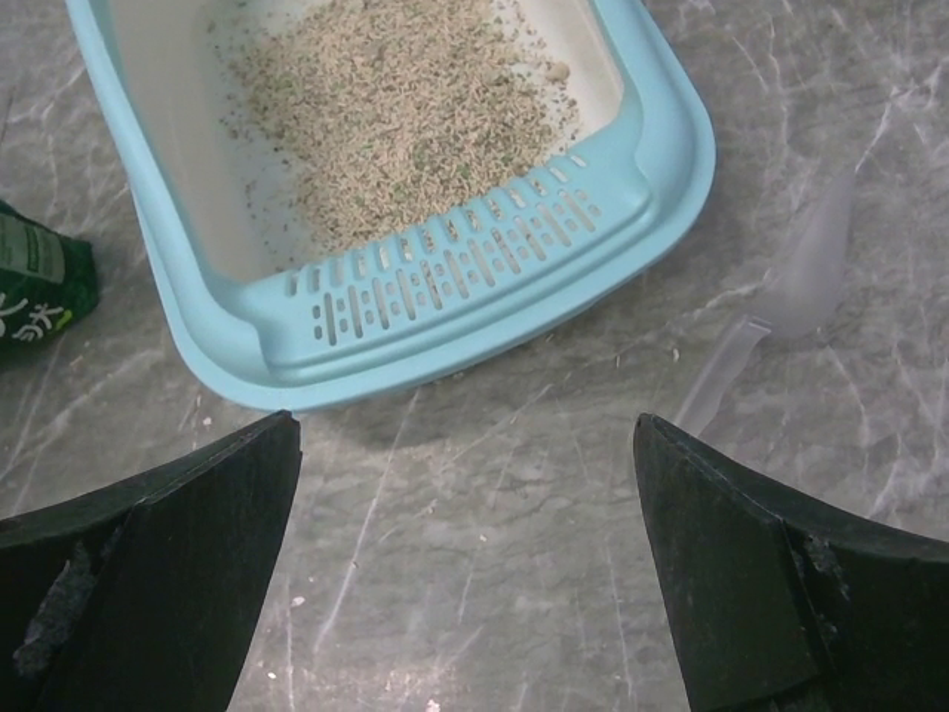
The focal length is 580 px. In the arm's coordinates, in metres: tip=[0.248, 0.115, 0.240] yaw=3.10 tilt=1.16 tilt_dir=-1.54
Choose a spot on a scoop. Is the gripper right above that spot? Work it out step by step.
Scoop: at (798, 297)
Where the gripper would land: (545, 482)
Error right in the image: about 0.167 m
Error up in the image: about 0.117 m
Image right, in the arm's axes = (cos(yaw), sin(yaw)) = (cos(3.10), sin(3.10)) = (-0.999, 0.042)
Image up, in the arm's axes = (-sin(yaw), cos(yaw)) = (-0.042, -0.999)
Move = error right * image right + error up * image up = 0.167 * (-0.999, 0.042) + 0.117 * (-0.042, -0.999) = (-0.172, -0.110) m
New position = tip + move = (0.248, 0.115) + (-0.172, -0.110) = (0.076, 0.005) m
Length of the move = sqrt((-0.172)^2 + (-0.110)^2) = 0.204 m
Lined up (within 0.02 m)? 0.204 >= 0.02, so no
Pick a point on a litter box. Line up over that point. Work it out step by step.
Litter box: at (278, 333)
Where the gripper would land: (545, 482)
Error right in the image: about -0.129 m
Error up in the image: about 0.071 m
Image right, in the arm's axes = (cos(yaw), sin(yaw)) = (cos(3.10), sin(3.10)) = (-0.999, 0.042)
Image up, in the arm's axes = (-sin(yaw), cos(yaw)) = (-0.042, -0.999)
Move = error right * image right + error up * image up = -0.129 * (-0.999, 0.042) + 0.071 * (-0.042, -0.999) = (0.126, -0.076) m
New position = tip + move = (0.248, 0.115) + (0.126, -0.076) = (0.374, 0.039) m
Length of the move = sqrt(0.126^2 + (-0.076)^2) = 0.147 m
Lined up to begin with (within 0.02 m)? 0.147 >= 0.02, so no
